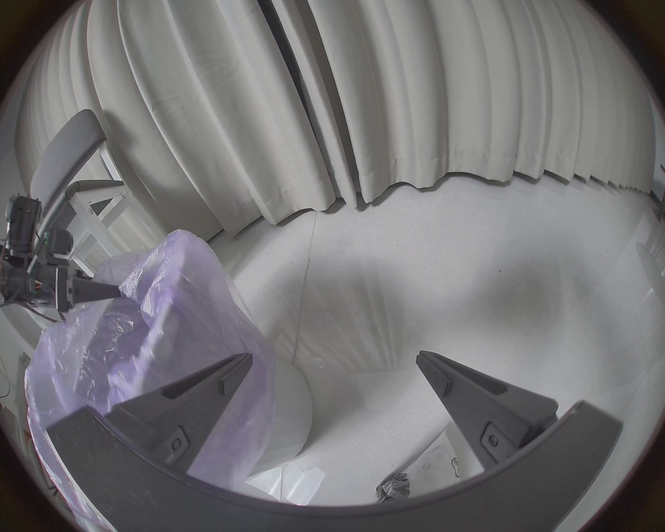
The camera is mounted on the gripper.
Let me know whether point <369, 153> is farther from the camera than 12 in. Yes
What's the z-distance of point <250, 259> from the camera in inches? Roughly 20.3 in
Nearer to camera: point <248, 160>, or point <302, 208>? Point <248, 160>
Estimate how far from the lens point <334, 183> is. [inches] Roughly 19.9 in
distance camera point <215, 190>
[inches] Roughly 20.2 in
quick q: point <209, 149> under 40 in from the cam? Yes
